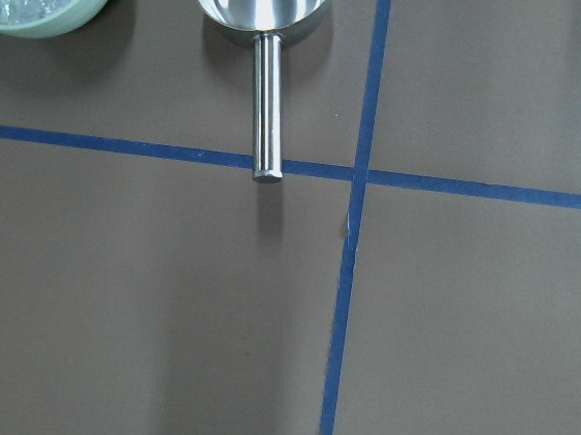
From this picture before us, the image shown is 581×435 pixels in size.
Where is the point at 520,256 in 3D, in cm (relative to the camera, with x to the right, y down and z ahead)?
(15.9, 2.7, 32.7)

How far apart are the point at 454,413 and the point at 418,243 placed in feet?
0.389

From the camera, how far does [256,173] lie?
28.9cm

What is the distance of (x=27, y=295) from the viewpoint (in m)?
0.355

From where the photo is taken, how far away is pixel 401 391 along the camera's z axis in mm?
327

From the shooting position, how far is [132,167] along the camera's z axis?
35.5cm

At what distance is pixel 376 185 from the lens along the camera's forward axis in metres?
0.339

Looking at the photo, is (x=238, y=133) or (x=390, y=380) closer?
(x=390, y=380)

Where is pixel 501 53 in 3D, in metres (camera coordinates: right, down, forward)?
(0.149, -0.117, 0.338)

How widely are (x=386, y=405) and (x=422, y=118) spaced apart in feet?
0.667

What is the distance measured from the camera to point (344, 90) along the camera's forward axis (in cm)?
34.6

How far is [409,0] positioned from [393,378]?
270 mm

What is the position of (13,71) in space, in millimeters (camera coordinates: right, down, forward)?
(-212, -112, 368)

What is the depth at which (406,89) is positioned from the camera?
0.342 meters

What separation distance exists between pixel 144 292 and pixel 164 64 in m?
0.170

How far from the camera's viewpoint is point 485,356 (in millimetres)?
324

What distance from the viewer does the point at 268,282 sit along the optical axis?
0.341 m

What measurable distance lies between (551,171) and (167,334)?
0.294 meters

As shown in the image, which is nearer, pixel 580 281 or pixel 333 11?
pixel 580 281

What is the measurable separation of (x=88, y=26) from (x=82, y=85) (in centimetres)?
4.6

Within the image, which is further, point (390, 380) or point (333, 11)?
point (333, 11)
